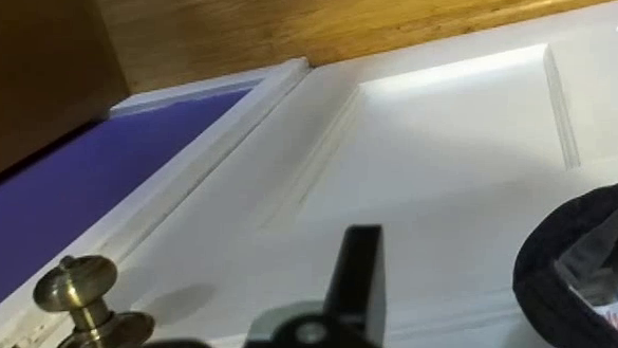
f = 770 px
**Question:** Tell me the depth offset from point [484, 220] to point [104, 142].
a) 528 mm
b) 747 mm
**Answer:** b) 747 mm

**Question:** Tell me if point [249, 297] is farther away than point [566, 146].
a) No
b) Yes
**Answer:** a) No

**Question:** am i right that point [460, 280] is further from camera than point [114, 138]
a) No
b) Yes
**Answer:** a) No

